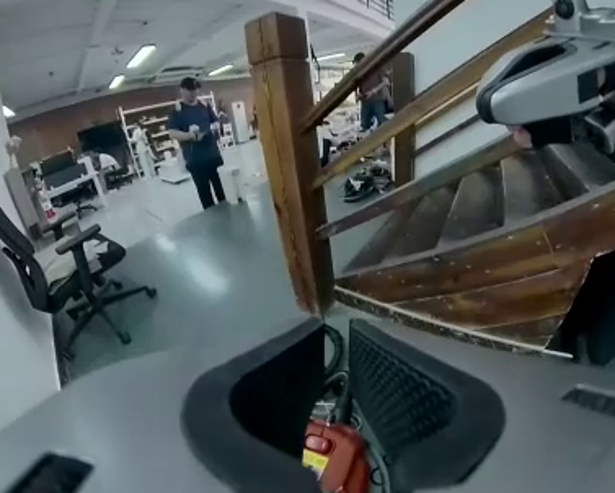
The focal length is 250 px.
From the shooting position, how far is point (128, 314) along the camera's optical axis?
1.433 meters

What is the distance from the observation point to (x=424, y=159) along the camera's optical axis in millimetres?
1853

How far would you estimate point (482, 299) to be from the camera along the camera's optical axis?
0.781 m

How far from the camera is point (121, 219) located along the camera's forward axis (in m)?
3.298

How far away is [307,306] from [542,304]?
40.11 inches

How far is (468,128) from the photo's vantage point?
4.805ft

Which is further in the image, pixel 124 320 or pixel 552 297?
pixel 124 320

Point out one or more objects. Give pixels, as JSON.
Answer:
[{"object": "red vacuum cleaner", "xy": [331, 475]}]

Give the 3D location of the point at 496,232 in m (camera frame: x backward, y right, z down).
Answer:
(-0.640, 0.590, -0.024)

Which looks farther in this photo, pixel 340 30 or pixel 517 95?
pixel 340 30

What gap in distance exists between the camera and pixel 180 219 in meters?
2.878

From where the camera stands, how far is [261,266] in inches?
67.62

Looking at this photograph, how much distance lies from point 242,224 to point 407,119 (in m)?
2.002

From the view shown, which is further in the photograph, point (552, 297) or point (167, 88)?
point (167, 88)

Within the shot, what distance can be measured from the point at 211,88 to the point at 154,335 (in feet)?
18.298

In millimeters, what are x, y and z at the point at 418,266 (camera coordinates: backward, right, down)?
(-892, 423, 88)

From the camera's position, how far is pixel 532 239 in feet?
1.841

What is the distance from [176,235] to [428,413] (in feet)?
8.618
